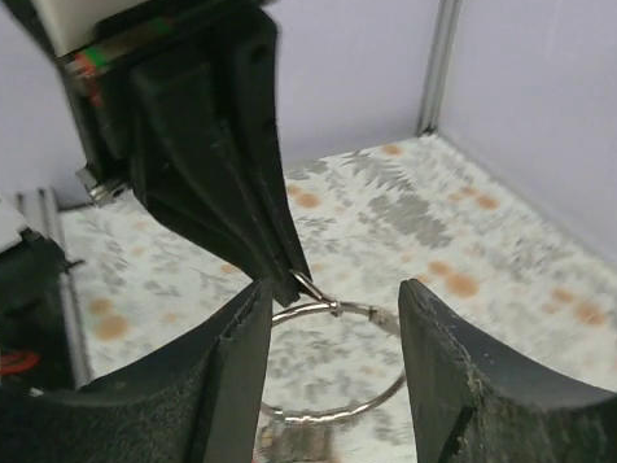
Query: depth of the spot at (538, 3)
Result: 76 centimeters
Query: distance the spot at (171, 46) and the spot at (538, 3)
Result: 79 centimeters
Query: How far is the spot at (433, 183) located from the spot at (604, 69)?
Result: 31 centimeters
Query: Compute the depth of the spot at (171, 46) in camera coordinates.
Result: 16 centimeters
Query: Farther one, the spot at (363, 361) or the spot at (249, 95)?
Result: The spot at (363, 361)
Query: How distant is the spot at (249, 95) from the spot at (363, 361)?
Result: 46 centimeters
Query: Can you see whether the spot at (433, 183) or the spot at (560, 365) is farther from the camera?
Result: The spot at (433, 183)
